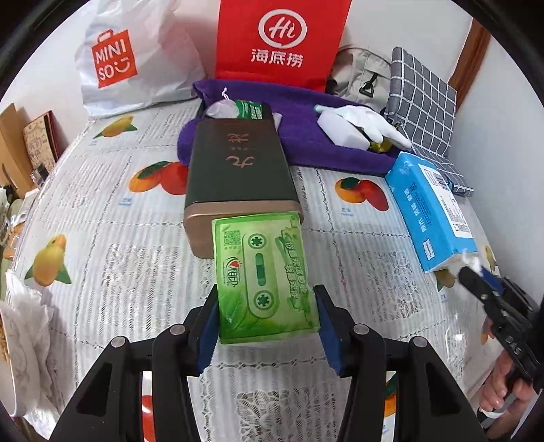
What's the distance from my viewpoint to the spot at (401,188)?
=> About 9.5 in.
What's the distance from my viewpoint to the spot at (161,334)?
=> About 2.7 in.
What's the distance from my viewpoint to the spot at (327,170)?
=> About 10.1 in.
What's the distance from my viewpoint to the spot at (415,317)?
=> About 6.7 in.
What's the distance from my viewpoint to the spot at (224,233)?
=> About 4.5 in.
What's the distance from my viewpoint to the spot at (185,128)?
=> About 7.9 in.
